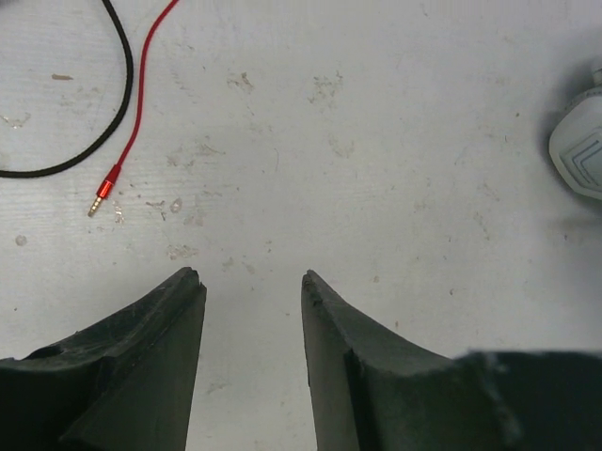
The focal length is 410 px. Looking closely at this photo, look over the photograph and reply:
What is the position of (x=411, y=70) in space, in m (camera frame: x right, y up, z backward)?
(0.095, 0.134, -0.364)

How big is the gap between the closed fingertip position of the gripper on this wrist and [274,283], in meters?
0.159

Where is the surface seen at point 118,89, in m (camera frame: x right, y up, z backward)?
(-0.125, 0.093, -0.268)

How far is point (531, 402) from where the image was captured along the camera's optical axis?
0.033m

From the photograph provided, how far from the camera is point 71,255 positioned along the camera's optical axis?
252 mm

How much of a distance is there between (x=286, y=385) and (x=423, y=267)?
15.3 centimetres

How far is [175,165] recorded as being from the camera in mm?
281

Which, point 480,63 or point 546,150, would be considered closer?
point 480,63

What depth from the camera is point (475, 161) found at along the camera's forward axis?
0.386 m

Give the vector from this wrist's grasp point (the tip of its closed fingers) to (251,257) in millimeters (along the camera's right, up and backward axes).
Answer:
(-18, -5, -151)

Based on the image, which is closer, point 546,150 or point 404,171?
point 404,171

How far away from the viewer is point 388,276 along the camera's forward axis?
344mm

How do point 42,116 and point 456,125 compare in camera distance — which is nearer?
point 42,116

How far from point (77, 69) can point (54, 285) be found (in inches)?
5.67

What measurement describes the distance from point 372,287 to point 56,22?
299mm

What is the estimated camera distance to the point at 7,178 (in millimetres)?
239

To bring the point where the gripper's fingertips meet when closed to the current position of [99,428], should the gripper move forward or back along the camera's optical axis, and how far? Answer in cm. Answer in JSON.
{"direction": "back", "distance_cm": 8.9}

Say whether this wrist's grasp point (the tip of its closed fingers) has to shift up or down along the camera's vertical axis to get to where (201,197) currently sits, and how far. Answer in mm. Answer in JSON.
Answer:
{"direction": "up", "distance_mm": 39}

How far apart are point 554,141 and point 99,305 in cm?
41.7

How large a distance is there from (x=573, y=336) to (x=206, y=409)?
364 mm

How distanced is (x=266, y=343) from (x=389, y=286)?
0.374 ft

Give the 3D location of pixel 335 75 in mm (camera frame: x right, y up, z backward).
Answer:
(27, 121, -334)

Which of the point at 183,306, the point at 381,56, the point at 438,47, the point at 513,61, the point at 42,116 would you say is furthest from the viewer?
the point at 513,61

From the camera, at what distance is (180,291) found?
0.367 feet

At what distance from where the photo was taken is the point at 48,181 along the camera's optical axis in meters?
0.248

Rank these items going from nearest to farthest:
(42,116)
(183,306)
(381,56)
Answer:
(183,306), (42,116), (381,56)

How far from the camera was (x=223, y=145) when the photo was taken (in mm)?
295
